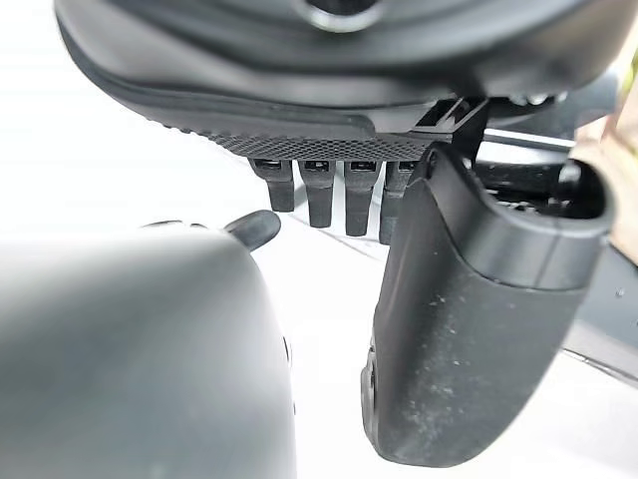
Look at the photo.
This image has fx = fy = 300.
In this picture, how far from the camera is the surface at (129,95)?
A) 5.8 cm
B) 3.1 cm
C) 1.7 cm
A) 5.8 cm
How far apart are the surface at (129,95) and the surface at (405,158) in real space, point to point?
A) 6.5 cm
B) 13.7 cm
A) 6.5 cm
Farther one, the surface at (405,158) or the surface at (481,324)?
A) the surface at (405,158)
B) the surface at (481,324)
A) the surface at (405,158)
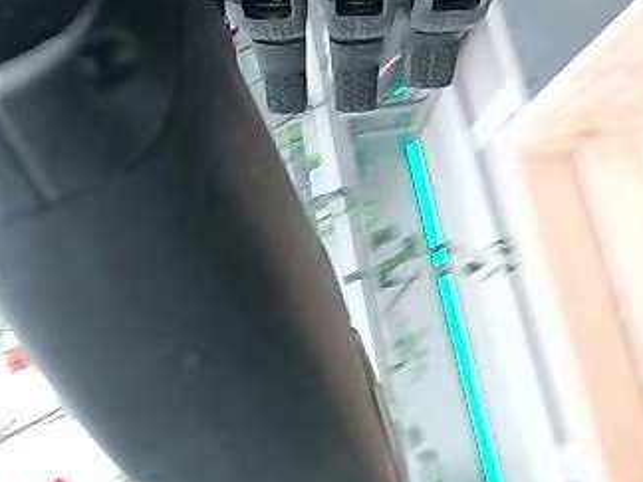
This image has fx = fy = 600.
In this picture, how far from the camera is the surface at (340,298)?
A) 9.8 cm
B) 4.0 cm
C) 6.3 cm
A) 9.8 cm
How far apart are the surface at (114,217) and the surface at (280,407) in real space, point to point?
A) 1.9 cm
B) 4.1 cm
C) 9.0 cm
B) 4.1 cm
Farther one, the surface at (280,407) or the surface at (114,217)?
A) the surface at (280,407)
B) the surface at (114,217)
A) the surface at (280,407)
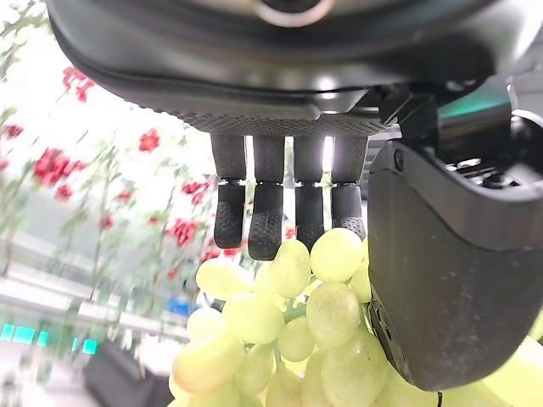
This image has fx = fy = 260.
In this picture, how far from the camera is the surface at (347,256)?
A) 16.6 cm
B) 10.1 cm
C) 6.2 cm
B) 10.1 cm
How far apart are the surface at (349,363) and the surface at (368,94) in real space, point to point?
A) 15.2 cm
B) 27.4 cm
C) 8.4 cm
C) 8.4 cm
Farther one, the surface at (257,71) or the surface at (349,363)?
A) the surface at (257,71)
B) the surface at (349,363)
B) the surface at (349,363)
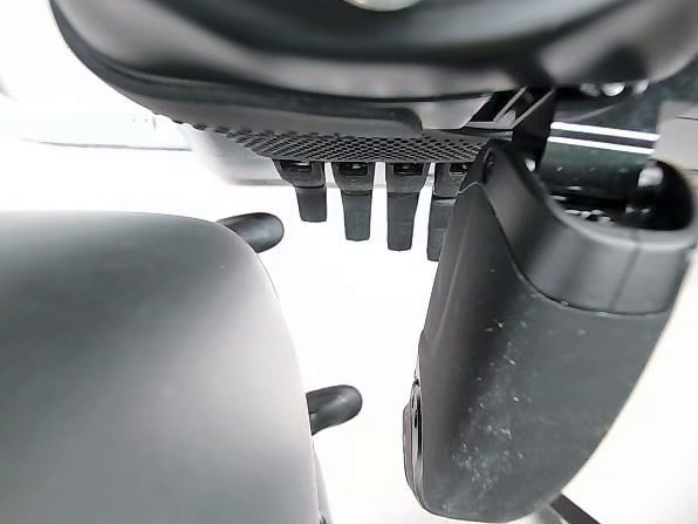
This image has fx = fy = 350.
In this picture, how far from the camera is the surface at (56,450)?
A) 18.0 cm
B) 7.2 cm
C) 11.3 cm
B) 7.2 cm
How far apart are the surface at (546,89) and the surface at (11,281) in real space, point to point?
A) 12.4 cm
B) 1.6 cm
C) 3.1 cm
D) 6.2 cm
A) 12.4 cm
